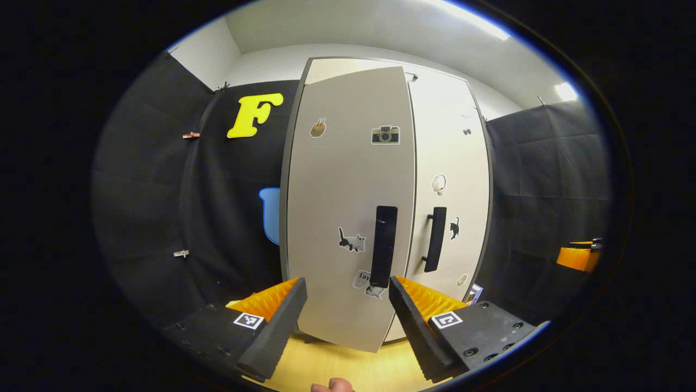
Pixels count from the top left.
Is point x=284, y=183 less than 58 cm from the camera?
yes
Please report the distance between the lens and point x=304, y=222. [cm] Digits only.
34.7
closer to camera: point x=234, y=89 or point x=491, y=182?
point x=491, y=182
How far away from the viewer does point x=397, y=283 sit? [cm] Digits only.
12.5
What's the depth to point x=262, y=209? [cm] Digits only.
76.7
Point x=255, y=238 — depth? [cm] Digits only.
75.3
